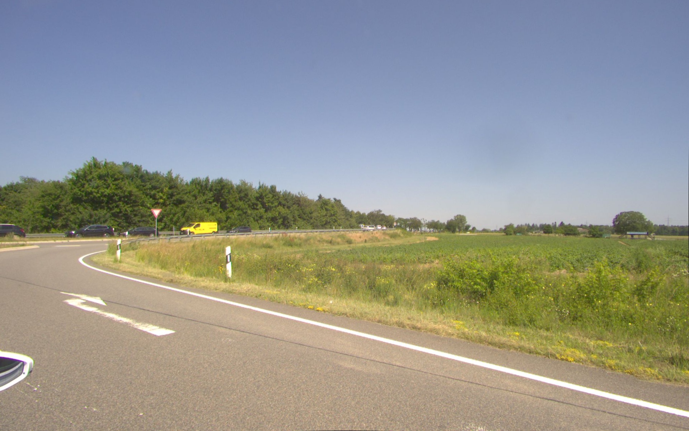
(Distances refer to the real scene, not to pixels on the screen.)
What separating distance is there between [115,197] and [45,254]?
3203cm

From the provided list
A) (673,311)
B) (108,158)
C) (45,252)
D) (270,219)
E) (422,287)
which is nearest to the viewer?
(673,311)

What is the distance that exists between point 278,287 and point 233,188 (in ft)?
201

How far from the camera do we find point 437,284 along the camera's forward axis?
9.77 meters

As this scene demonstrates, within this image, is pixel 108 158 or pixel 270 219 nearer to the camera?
pixel 108 158

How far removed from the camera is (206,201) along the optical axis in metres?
63.8

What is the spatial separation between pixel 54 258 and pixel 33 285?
10.2 m

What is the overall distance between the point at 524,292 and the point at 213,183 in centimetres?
6400

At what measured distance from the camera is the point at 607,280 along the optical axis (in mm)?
6906

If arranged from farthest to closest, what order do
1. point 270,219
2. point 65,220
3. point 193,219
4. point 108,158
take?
point 270,219
point 193,219
point 108,158
point 65,220

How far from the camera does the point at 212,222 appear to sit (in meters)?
51.8

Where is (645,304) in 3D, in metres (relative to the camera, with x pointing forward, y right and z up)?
(7.08, 6.03, -1.59)

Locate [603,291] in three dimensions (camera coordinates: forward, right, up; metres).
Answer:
(6.89, 5.06, -1.30)

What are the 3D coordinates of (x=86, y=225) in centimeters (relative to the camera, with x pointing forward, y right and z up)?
(4537, -3330, -46)

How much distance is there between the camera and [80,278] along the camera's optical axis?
34.6ft

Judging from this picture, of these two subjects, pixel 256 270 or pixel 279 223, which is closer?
pixel 256 270

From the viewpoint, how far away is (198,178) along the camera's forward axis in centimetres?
6310

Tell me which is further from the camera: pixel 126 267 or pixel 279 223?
pixel 279 223

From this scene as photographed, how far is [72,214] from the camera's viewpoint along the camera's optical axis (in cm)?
4630

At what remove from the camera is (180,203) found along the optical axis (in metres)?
56.8

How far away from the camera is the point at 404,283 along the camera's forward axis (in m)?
10.4

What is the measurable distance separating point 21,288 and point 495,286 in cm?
1122

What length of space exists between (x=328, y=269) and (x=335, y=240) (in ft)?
169
